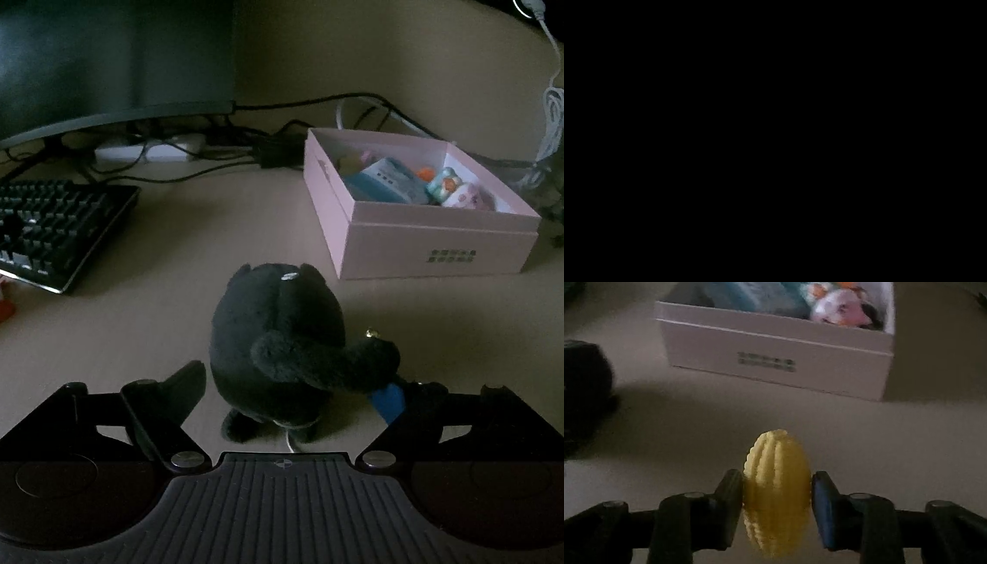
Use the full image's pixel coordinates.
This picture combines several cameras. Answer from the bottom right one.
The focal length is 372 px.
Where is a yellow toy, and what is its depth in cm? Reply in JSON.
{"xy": [775, 498], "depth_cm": 12.1}
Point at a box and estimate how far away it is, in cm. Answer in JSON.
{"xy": [778, 347], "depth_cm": 29.9}
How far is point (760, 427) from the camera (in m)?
0.292
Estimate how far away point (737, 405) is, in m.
0.309
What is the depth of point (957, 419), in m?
0.297
